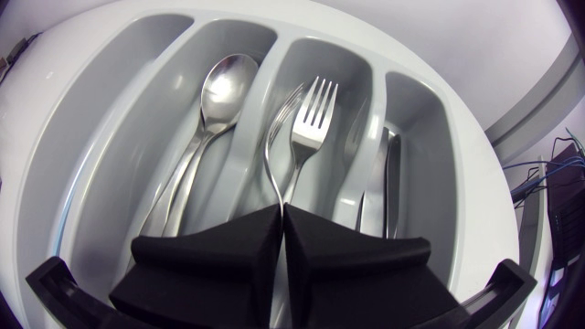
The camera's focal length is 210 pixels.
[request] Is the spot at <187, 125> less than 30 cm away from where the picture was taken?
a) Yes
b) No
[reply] a) Yes
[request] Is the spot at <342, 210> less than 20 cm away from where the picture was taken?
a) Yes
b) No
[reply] a) Yes
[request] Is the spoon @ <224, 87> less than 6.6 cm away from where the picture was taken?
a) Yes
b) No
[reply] b) No
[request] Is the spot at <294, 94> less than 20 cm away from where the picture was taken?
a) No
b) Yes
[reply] b) Yes
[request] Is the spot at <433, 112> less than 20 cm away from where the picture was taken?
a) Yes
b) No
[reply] a) Yes
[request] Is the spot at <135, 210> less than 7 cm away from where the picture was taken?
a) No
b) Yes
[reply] a) No
